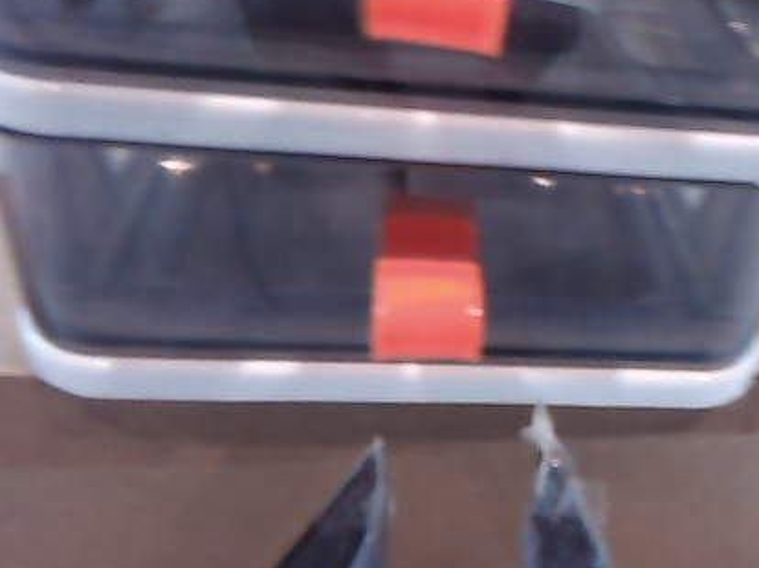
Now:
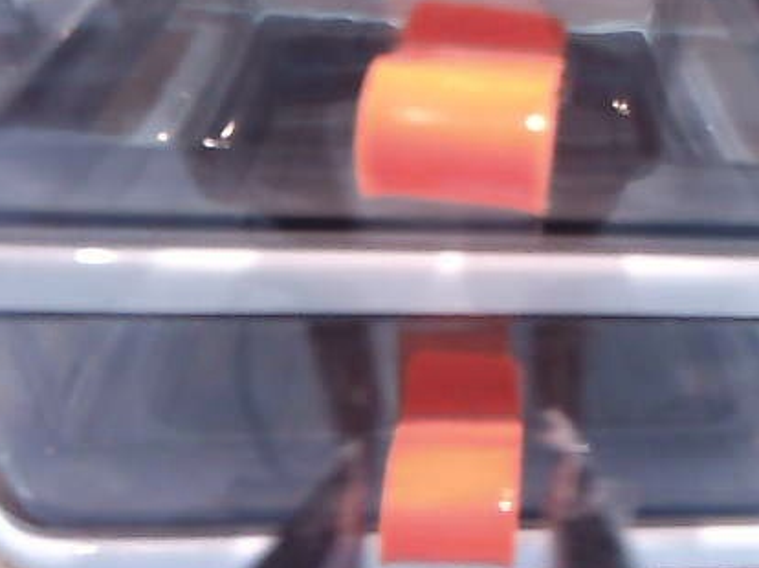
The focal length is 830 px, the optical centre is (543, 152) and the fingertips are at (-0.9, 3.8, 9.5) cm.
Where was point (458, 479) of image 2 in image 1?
[433, 291]
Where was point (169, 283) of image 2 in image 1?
[204, 118]
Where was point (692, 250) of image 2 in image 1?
[605, 119]
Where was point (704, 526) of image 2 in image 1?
[622, 368]
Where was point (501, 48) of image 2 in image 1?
out of view
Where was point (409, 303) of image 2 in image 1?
[393, 149]
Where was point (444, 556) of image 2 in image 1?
[424, 350]
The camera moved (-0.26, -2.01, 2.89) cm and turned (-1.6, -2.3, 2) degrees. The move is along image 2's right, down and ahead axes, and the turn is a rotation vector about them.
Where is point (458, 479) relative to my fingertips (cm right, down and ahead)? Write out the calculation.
In image 1: (433, 291)
Lens distortion: small
Without the rotation = (433, 291) rotated by (1.6, 2.3, -2) degrees = (472, 270)
Disparity in y = 270 - 479 = -209 px
Pixels from centre = 270 - 152 = 118 px
Depth = (focal length · move down - pixels from centre · move ahead) / disparity = (830 · (-2.01) - 118 · 2.89) / (-209) = (-1668.3 - 341.02) / (-209) = -2009.32 / (-209) = 9.6 cm
Right of the camera = (x - centre x) · depth / focal length = (458 - 543) · 9.6 / 830 = -1.0 cm
Down from the camera = (y - centre y) · depth / focal length = (479 - 152) · 9.6 / 830 = 3.8 cm
Offset = (right, down, depth) - fingertips = (-1.0, 3.8, 9.6) - (-0.9, 3.8, 9.5) = (-0.1, 0.0, 0.1) cm
Is that point where the fingertips would close? yes
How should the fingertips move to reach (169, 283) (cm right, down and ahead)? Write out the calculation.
In image 1: (204, 118)
Lens distortion: small
Without the rotation = (204, 118) rotated by (1.6, 2.3, -2) degrees = (240, 107)
Disparity in y = 107 - 283 = -176 px
Pixels from centre = 107 - 152 = -45 px
Depth = (focal length · move down - pixels from centre · move ahead) / disparity = (830 · (-2.01) - (-45) · 2.89) / (-176) = (-1668.3 - (-130.05)) / (-176) = -1538.25 / (-176) = 8.7 cm
Right of the camera = (x - centre x) · depth / focal length = (169 - 543) · 8.7 / 830 = -3.9 cm
Down from the camera = (y - centre y) · depth / focal length = (283 - 152) · 8.7 / 830 = 1.4 cm
Offset = (right, down, depth) - fingertips = (-3.9, 1.4, 8.7) - (-0.9, 3.8, 9.5) = (-3.0, -2.4, -0.8) cm
Is that point where the fingertips would close? no
